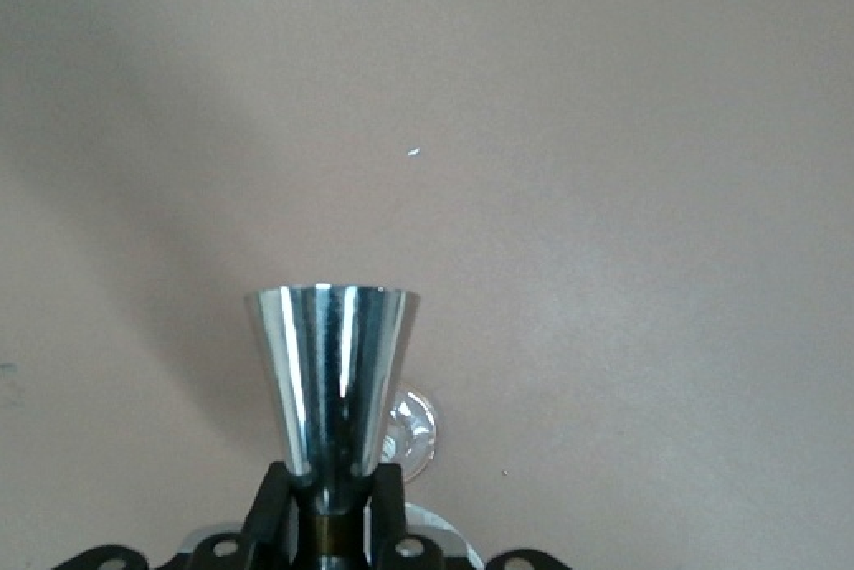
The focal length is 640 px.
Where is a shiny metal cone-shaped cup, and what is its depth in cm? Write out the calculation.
Position in the image: (332, 339)
Edges: (332, 286), (332, 514)
Size in pixels = 514 - 286 = 228 px
Real size ≈ 5.0 cm
Distance from the camera = focal length * real size / size in pixels = 640 * 5.0 / 228 = 14.0 cm
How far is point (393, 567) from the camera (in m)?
0.11
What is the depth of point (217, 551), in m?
0.12
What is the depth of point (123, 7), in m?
0.30
